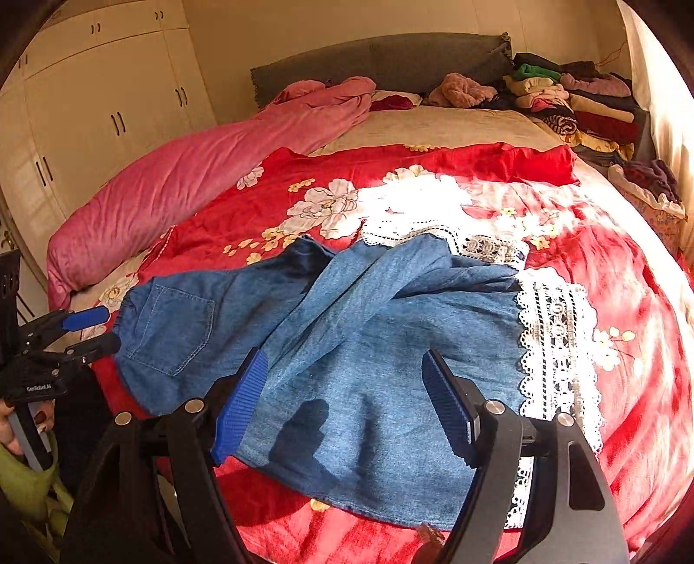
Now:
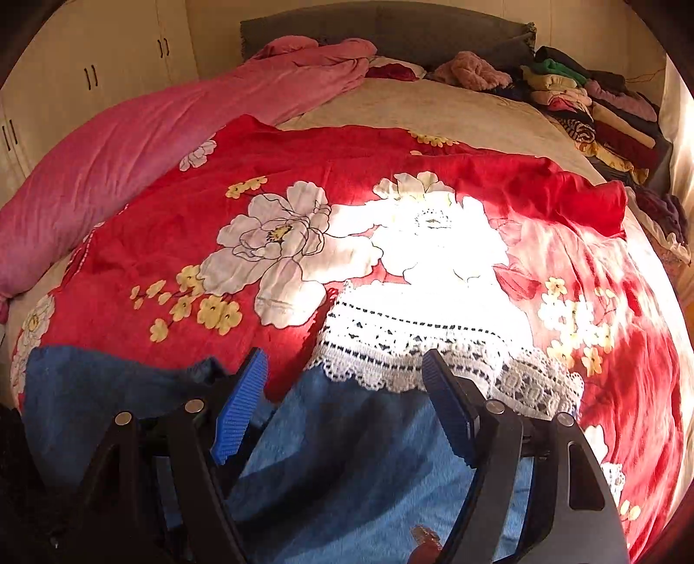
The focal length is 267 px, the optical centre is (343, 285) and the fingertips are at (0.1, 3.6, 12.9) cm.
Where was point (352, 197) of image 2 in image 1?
[370, 183]
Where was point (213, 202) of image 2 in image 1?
[279, 195]
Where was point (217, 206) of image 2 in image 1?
[283, 197]
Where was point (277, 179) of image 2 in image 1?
[321, 179]
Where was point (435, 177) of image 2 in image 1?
[421, 167]
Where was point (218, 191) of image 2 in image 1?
[282, 189]
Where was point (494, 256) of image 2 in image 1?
[462, 201]
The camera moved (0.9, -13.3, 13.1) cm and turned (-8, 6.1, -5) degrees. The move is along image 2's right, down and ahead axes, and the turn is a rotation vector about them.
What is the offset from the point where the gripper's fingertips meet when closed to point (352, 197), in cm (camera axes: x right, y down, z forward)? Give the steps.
In image 1: (370, 183)
Lens distortion: too large to triangulate
Estimated depth ~ 26.8 cm
Right of the camera ~ 0.9 cm
Down from the camera ~ -9.2 cm
Offset = (right, down, depth) - fingertips = (0.9, -9.2, 26.8) - (0.1, 3.6, 12.9) = (0.8, -12.8, 13.9) cm
Between the fingers? no
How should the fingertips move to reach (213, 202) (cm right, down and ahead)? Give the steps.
In image 1: (279, 195)
Lens distortion: significant, but it mostly cancels in the depth
Corrected for the turn = (279, 195) rotated by (8, -6.1, 5) degrees = (254, 140)
Disparity in y = 140 - 202 = -62 px
Pixels from centre = 140 - 285 = -145 px
Depth = (focal length * move down - pixels from centre * move ahead) / disparity = (267 * (-13.3) - (-145) * 13.1) / (-62) = (-3551.1 - (-1899.5)) / (-62) = -1651.6 / (-62) = 26.6 cm
Right of the camera ~ -14.8 cm
Down from the camera ~ -9.4 cm
Offset = (right, down, depth) - fingertips = (-14.8, -9.4, 26.6) - (0.1, 3.6, 12.9) = (-14.9, -13.0, 13.7) cm
Between the fingers? no
